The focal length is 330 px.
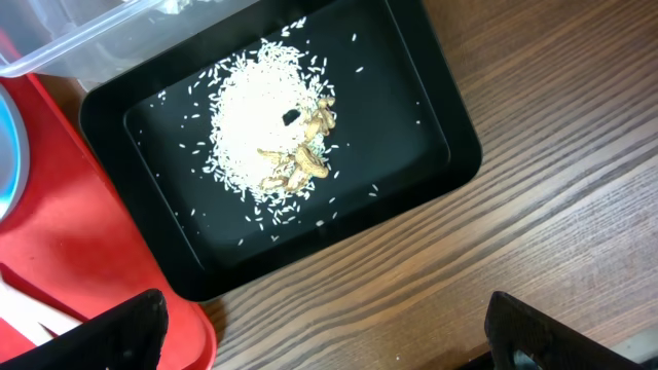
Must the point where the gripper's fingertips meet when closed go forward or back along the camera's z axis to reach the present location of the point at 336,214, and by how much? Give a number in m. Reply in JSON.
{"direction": "forward", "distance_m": 0.202}

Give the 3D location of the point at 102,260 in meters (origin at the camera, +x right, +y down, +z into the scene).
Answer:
(-0.207, 0.071, 0.306)

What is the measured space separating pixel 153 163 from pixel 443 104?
25.2cm

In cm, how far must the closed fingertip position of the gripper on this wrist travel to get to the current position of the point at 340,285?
22.3

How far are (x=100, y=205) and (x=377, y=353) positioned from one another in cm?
29.2

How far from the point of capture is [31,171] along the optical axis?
0.295m

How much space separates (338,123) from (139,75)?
0.527 ft

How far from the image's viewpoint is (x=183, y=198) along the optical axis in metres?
0.297

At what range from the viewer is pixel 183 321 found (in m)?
0.314

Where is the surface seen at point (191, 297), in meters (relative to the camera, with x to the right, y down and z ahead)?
(-0.110, 0.093, 0.272)

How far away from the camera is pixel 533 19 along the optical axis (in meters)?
0.274

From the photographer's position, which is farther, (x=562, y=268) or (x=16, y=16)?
(x=562, y=268)

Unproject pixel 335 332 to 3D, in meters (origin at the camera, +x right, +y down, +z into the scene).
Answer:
(0.009, 0.141, 0.316)

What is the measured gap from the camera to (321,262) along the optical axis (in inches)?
12.05

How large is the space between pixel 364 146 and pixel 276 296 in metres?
0.161

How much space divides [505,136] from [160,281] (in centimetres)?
33.7

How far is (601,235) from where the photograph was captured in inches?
11.80

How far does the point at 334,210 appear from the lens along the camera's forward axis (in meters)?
0.296

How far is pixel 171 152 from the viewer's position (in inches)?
11.46

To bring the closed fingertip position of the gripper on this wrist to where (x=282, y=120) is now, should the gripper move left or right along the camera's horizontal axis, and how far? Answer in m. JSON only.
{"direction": "left", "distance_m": 0.036}

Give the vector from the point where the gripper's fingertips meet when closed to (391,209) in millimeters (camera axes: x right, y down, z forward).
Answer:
(56, -14, 190)

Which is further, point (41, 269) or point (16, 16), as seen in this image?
point (41, 269)

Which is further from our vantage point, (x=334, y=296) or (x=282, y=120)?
(x=334, y=296)

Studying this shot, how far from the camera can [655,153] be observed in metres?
0.289

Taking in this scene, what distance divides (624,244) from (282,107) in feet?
1.086
